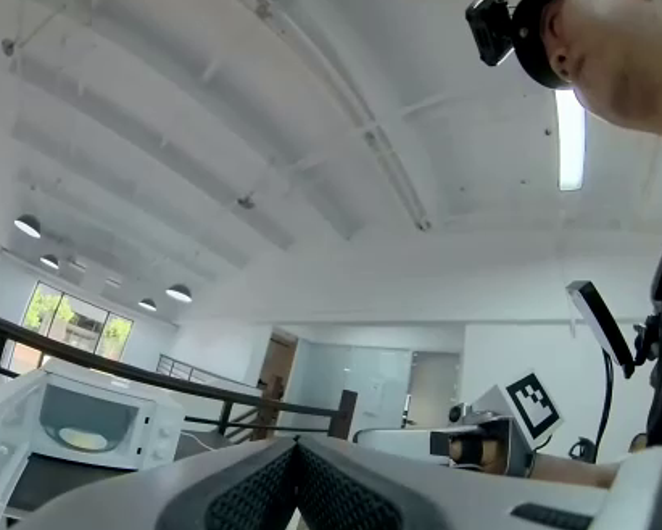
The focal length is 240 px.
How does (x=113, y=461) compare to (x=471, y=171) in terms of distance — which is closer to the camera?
(x=113, y=461)

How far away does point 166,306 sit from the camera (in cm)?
619.9

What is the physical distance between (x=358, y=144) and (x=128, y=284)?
6893 millimetres

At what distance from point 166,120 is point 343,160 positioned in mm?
2431

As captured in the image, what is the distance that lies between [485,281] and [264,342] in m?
4.163

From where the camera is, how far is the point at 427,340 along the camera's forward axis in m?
4.382

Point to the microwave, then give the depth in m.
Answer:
(89, 424), 0.476 m

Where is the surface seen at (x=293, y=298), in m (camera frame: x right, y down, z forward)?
(-0.622, 0.564, 4.051)

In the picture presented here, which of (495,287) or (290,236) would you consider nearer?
(495,287)

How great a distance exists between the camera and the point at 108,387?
0.481 meters

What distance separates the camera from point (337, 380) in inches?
194.46

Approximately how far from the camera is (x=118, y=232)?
4717mm

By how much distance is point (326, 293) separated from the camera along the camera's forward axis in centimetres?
373.7

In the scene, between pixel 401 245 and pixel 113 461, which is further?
pixel 401 245

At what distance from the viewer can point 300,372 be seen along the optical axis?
5.409 meters

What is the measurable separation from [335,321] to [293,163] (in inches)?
84.37

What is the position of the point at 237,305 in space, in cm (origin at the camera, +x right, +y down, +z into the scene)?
(-196.2, 81.4, 483.0)

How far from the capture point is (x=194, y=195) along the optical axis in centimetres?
400.2
